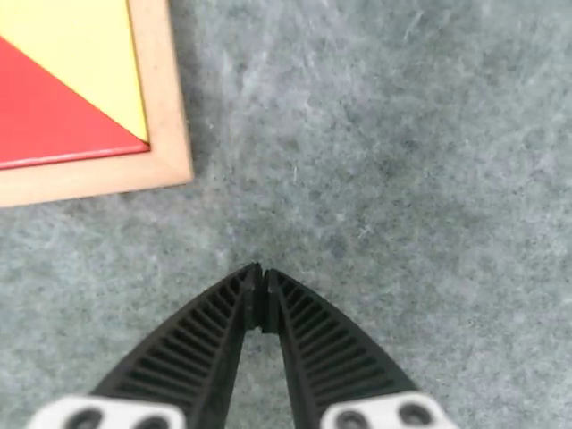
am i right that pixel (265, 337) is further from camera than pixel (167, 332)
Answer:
Yes
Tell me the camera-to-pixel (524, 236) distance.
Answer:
5.7 inches
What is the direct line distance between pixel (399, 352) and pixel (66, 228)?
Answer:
4.6 inches
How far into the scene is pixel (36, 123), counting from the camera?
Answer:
4.3 inches
